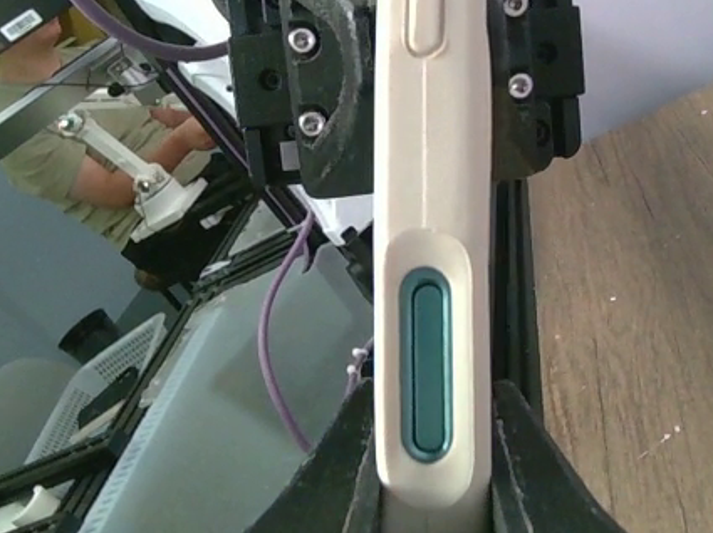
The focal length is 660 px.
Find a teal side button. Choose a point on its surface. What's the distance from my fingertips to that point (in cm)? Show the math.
Where the fingertips would meet: at (437, 420), depth ≈ 9.5 cm
Teal side button: at (423, 292), depth ≈ 6.8 cm
Ahead = object depth - fingertip depth = 6.8 - 9.5 = -2.7 cm
Right of the fingertips ≈ -0.2 cm
Down from the fingertips ≈ -2.3 cm
Straight-line distance = √(ahead² + right² + down²) = √((-2.7)² + (-0.2)² + (-2.3)²) = 3.6 cm
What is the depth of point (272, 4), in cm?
18.4
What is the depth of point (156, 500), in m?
0.666
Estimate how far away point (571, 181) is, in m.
0.719
